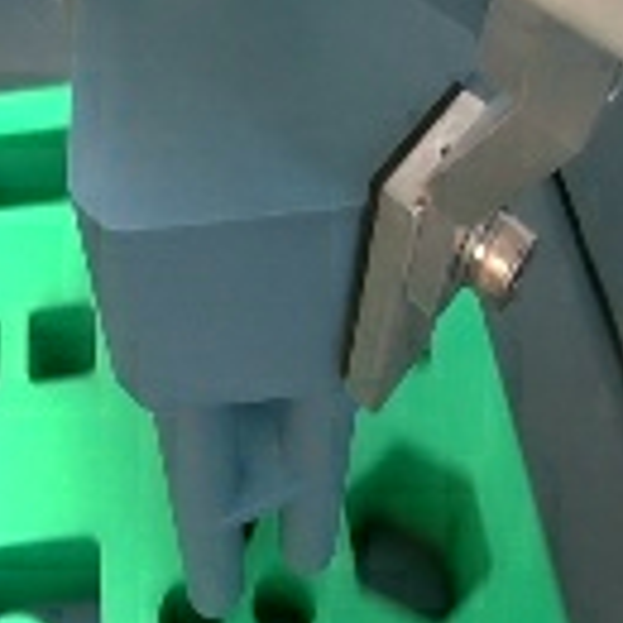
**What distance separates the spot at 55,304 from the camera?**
11.6 inches.

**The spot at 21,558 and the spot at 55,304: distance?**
3.1 inches.

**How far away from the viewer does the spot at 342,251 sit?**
5.0 inches.

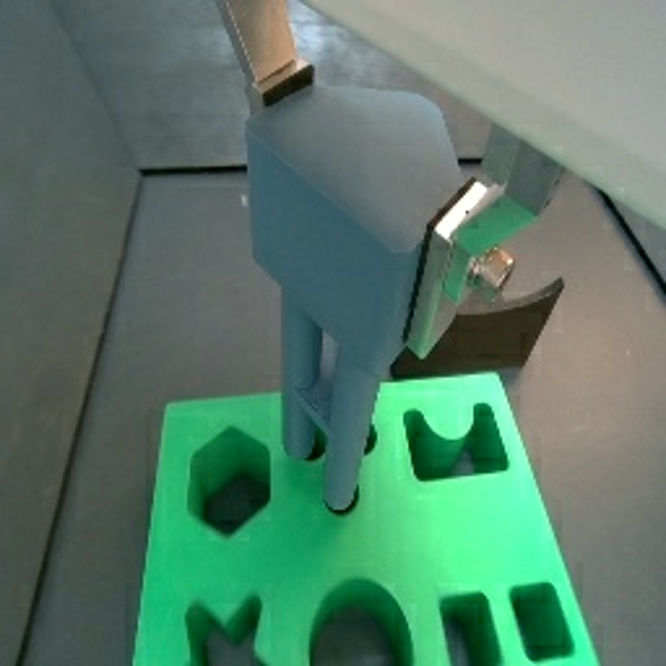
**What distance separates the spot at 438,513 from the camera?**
9.3 inches.

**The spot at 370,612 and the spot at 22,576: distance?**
8.4 inches.

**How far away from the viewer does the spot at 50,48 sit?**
14.9 inches.

